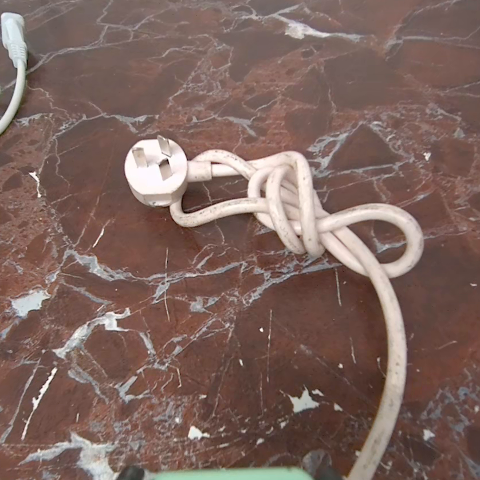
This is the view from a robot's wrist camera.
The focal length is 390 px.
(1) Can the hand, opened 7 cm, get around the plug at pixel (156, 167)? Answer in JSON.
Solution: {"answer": true}
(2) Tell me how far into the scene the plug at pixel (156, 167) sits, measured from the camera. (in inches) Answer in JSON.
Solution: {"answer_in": 8.8}
